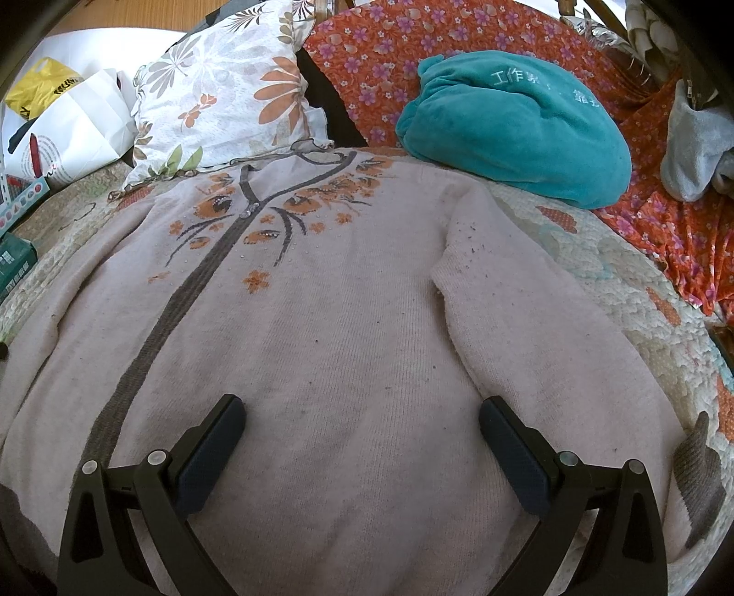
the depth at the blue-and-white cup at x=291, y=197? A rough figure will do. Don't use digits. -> not visible
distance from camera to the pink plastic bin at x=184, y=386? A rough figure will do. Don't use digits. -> not found
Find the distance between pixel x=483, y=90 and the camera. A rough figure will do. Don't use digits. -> two hundred fifty-five millimetres
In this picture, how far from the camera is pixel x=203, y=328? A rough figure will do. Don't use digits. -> one hundred thirty-one millimetres
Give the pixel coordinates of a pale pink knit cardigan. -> x=349, y=330
